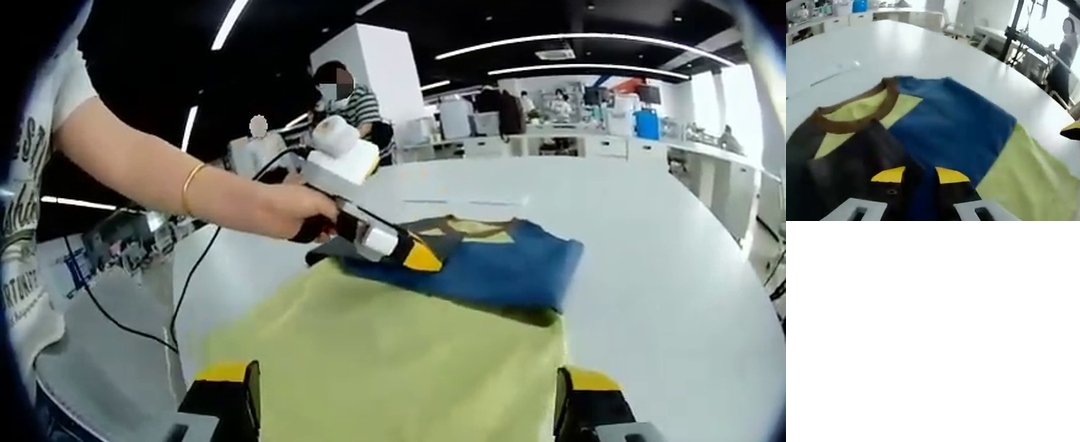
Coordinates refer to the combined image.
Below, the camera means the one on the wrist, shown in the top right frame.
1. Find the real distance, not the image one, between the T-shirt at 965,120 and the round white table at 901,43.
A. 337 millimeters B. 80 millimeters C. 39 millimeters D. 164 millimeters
A. 337 millimeters
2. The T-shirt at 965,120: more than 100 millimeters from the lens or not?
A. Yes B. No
A. Yes
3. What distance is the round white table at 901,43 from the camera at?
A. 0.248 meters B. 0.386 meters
B. 0.386 meters
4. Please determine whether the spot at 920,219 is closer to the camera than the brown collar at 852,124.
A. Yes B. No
A. Yes
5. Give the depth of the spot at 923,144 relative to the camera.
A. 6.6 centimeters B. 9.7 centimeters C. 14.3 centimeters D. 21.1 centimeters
C. 14.3 centimeters
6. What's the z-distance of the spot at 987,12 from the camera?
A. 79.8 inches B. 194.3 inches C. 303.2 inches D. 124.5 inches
D. 124.5 inches
